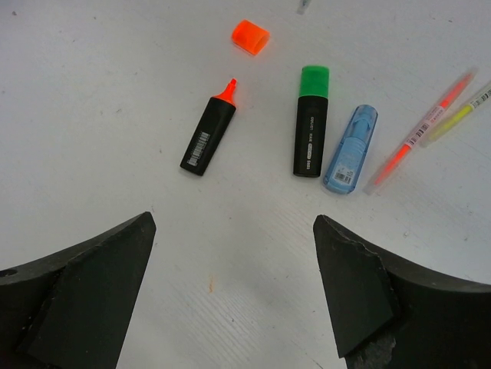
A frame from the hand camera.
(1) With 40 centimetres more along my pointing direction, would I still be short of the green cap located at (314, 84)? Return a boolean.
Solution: false
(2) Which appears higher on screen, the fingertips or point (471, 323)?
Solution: the fingertips
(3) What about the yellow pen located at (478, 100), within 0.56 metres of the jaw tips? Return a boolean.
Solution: true
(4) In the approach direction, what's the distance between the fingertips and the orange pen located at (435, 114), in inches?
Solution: 5.4 inches
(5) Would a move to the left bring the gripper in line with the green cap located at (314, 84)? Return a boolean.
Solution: false
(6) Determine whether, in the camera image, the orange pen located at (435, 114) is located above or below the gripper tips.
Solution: above
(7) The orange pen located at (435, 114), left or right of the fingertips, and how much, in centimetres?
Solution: 17.4 centimetres right
